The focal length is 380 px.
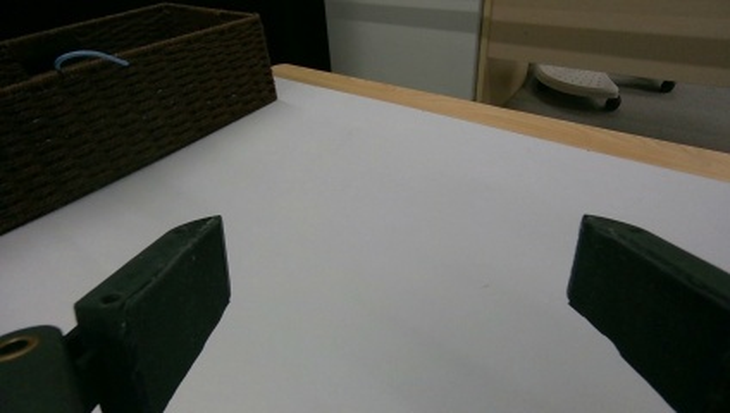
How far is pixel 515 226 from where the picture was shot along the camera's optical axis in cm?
31.1

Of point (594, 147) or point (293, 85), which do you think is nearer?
point (594, 147)

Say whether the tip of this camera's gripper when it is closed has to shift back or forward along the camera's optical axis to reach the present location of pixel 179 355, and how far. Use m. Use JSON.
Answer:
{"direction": "back", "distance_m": 0.039}

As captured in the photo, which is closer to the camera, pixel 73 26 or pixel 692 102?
pixel 73 26

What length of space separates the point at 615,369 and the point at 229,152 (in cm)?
42.4

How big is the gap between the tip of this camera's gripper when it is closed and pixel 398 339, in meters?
0.153

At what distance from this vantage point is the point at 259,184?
0.397 m

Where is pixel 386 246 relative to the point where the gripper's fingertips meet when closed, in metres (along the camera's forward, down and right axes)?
(0.195, 0.027, 0.009)

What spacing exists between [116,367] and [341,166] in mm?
355

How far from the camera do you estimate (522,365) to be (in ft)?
0.725

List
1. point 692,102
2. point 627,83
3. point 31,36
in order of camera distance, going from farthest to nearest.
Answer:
1. point 627,83
2. point 692,102
3. point 31,36

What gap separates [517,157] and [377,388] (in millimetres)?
277

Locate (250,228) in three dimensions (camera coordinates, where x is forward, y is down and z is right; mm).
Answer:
(344, 20, -104)

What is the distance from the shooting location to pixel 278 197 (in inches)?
14.77

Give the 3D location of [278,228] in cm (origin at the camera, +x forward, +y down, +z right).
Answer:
(34.0, 2.0, -7.8)

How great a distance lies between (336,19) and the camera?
1669mm

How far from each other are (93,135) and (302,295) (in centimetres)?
30.3

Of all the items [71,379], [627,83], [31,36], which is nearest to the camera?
[71,379]

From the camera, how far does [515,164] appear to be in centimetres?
37.8

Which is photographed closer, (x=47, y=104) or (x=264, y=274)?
(x=264, y=274)

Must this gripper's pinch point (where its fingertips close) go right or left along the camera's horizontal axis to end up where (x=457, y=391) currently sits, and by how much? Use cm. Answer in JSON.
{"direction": "right", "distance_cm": 4.4}

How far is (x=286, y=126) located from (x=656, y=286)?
47.1cm

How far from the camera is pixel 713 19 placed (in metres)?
1.005

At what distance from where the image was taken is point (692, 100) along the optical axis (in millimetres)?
1632

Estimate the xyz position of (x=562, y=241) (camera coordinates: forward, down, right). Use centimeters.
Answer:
(29.3, 2.8, 15.5)

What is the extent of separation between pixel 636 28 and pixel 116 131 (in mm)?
1368

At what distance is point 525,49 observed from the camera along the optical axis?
4.373 feet
